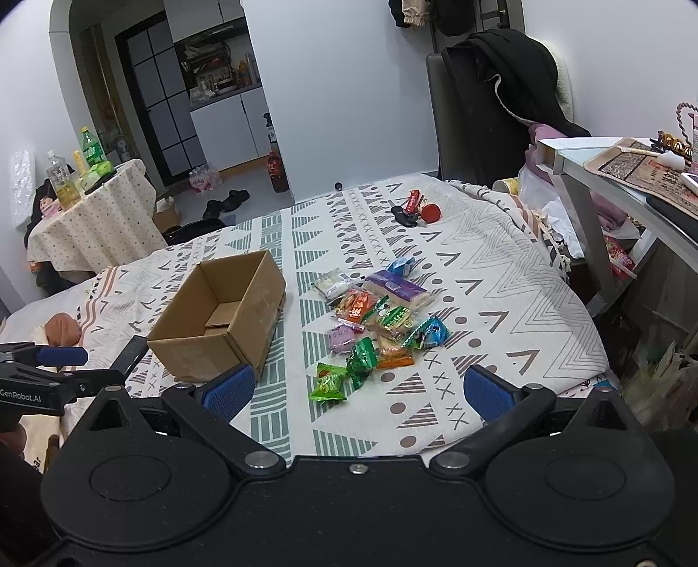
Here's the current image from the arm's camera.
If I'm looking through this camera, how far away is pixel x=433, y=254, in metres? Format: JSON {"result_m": 0.592}
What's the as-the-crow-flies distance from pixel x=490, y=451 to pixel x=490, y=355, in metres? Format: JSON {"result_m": 0.372}
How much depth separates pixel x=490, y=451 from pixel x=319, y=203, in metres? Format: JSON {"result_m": 0.798}
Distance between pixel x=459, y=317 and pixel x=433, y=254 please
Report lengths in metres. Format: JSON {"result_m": 0.169}
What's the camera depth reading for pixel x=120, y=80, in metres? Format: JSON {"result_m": 2.191}
